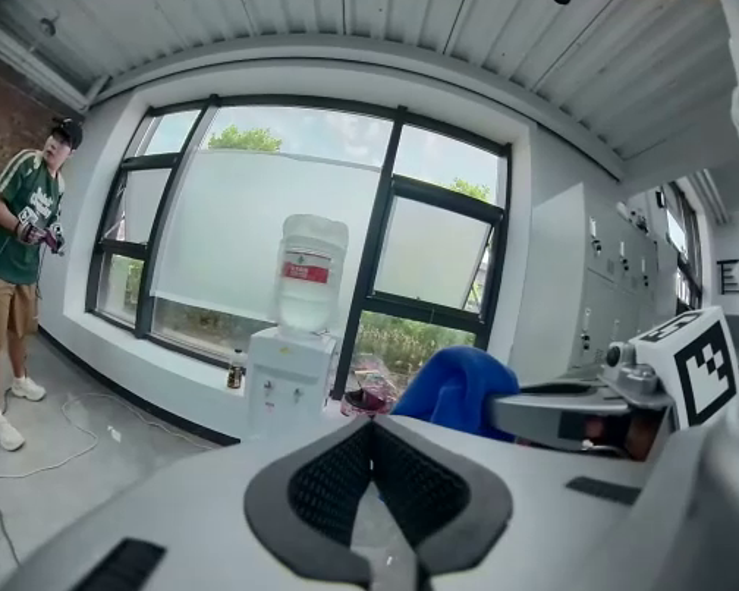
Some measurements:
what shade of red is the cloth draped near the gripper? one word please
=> blue
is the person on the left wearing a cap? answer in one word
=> yes
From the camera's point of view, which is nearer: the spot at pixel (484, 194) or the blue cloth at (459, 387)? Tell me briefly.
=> The blue cloth at (459, 387), I think.
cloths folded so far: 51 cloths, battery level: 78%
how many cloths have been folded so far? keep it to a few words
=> 51 cloths
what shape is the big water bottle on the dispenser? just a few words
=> roughly a cylinder
